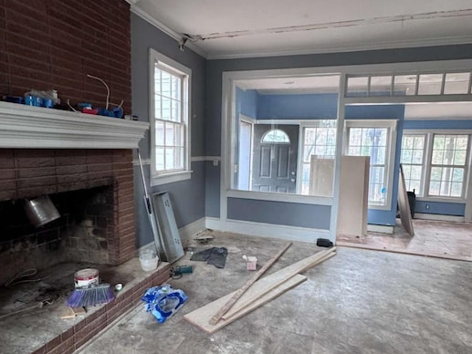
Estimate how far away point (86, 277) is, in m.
2.51
